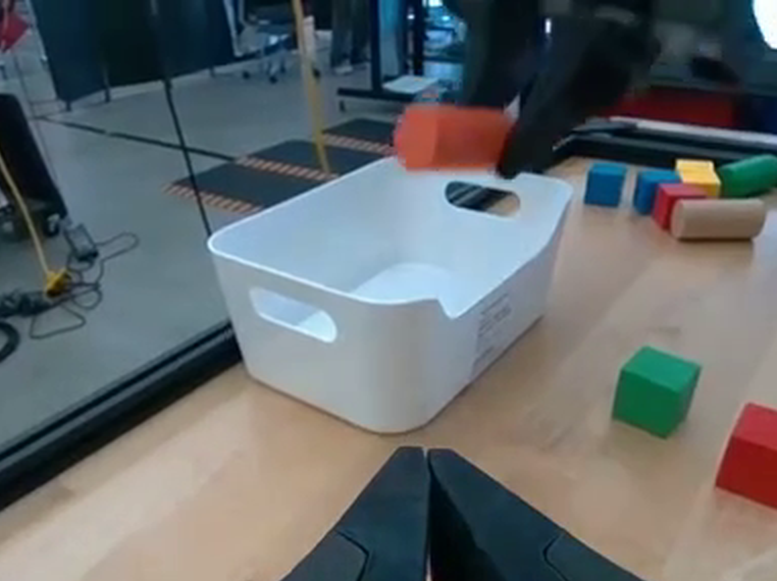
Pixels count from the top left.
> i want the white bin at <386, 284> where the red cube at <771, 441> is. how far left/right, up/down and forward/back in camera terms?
157 millimetres to the right; 92 millimetres down; 191 millimetres back
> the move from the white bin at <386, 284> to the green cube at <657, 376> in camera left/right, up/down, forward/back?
127 millimetres to the right; 65 millimetres down; 148 millimetres back
